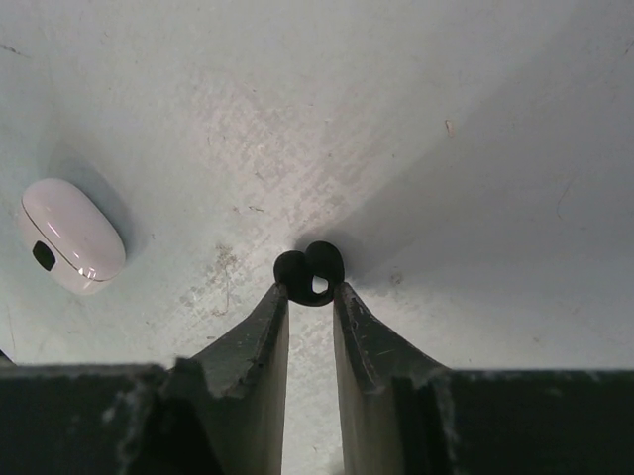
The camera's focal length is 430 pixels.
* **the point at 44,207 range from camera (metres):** 0.177
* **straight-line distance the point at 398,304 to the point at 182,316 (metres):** 0.111
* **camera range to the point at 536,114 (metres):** 0.105
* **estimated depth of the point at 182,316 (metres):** 0.207
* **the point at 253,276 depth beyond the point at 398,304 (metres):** 0.024
